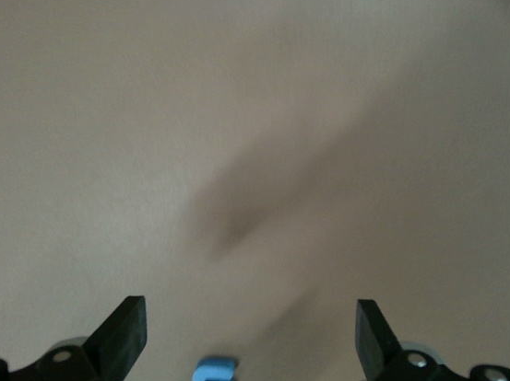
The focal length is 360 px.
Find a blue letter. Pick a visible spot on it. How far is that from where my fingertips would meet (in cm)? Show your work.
Where the fingertips would meet: at (251, 316), depth ≈ 16.4 cm
Blue letter: at (215, 375), depth ≈ 21.6 cm
Ahead = object depth - fingertip depth = 21.6 - 16.4 = 5.2 cm
Right of the fingertips ≈ -2.5 cm
Down from the fingertips ≈ 5.6 cm
Straight-line distance = sqrt(ahead^2 + right^2 + down^2) = sqrt(5.2^2 + (-2.5)^2 + 5.6^2) = 8.0 cm
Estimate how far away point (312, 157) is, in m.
0.201
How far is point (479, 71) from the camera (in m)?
0.194
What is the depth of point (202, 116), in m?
0.197
